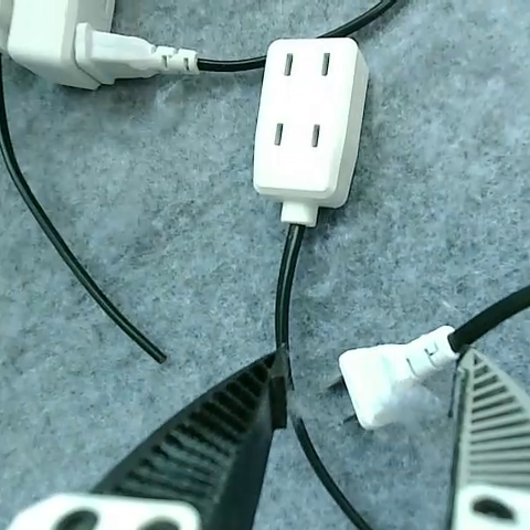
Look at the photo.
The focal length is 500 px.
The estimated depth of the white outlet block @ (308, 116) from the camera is 167 mm.
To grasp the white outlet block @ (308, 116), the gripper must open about 36 mm.
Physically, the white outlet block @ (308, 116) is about 62 mm in length.
